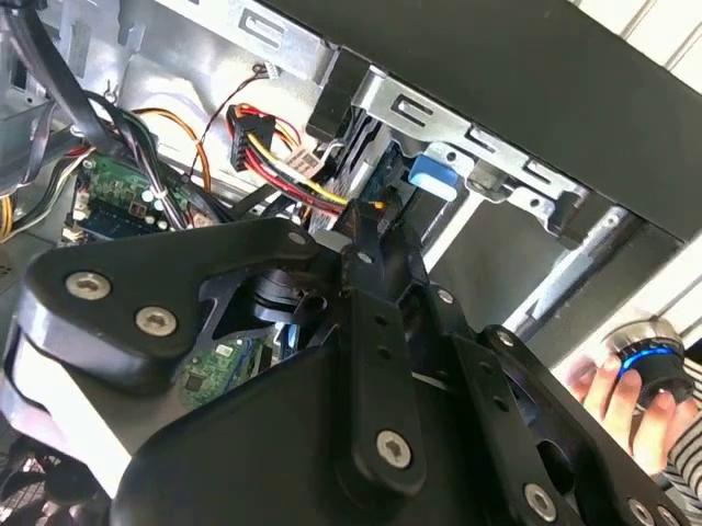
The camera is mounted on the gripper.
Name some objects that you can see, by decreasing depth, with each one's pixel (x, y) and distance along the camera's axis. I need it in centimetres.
1. green circuit board: [211, 373], 40.3 cm
2. green circuit board: [112, 182], 30.1 cm
3. black cable: [240, 208], 27.6 cm
4. black cable: [259, 70], 27.5 cm
5. black cable: [37, 149], 21.6 cm
6. multicolored wire bundle: [260, 160], 16.7 cm
7. black cable connector: [262, 127], 16.5 cm
8. black cable: [29, 37], 14.9 cm
9. blue plastic latch: [428, 174], 14.4 cm

